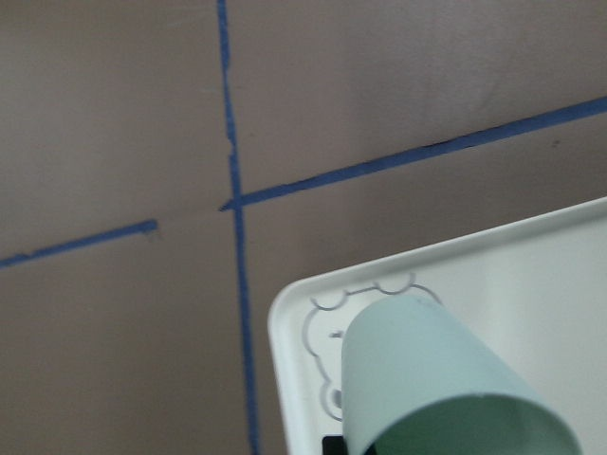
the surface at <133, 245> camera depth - 42.3 centimetres.
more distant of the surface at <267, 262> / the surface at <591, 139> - The surface at <267, 262>.
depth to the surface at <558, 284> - 27.4 centimetres.
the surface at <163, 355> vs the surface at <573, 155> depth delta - 10.5 centimetres.
